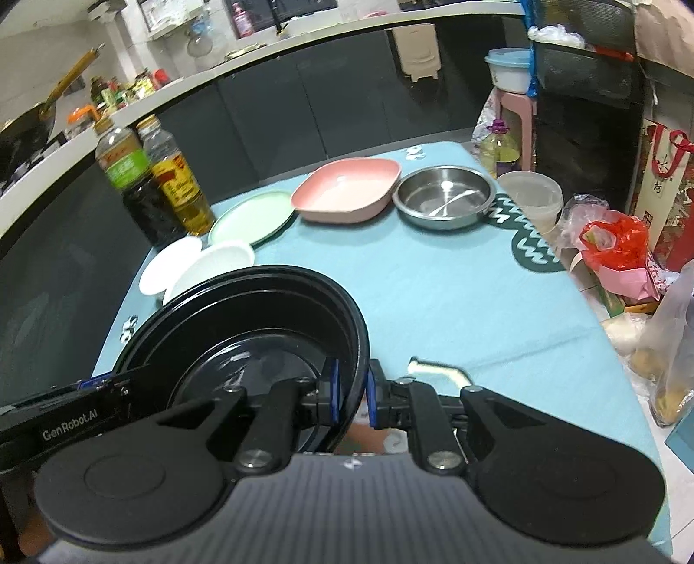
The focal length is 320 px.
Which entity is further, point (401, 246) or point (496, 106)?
point (496, 106)

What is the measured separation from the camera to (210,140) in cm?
113.6

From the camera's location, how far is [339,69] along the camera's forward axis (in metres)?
1.263

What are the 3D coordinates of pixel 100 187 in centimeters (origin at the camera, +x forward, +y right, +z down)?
(52.4, -54.2, -21.8)

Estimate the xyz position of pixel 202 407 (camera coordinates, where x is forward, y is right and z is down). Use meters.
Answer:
(0.077, -0.040, 0.033)

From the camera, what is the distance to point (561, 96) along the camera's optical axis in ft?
2.143

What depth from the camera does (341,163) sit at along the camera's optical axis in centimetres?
47.4

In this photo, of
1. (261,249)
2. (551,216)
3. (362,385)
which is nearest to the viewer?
(362,385)

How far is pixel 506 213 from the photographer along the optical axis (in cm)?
34.3

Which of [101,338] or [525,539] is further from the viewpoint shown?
[101,338]

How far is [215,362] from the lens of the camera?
0.650ft

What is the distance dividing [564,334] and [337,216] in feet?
0.915

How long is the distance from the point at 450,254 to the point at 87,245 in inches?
25.44

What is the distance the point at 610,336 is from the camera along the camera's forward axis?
1.998 feet

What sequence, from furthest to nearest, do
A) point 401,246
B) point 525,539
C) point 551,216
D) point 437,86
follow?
point 437,86
point 551,216
point 401,246
point 525,539

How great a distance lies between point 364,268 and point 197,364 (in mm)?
200

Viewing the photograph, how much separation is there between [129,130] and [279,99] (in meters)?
1.168

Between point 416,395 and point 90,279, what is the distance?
65.6cm

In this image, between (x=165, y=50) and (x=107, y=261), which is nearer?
(x=107, y=261)

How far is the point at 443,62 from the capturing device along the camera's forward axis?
48.87 inches

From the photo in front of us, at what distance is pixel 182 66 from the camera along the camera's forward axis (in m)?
1.500

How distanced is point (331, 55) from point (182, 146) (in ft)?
2.706

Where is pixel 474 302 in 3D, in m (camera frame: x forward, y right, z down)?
(0.273, 0.111, 0.013)
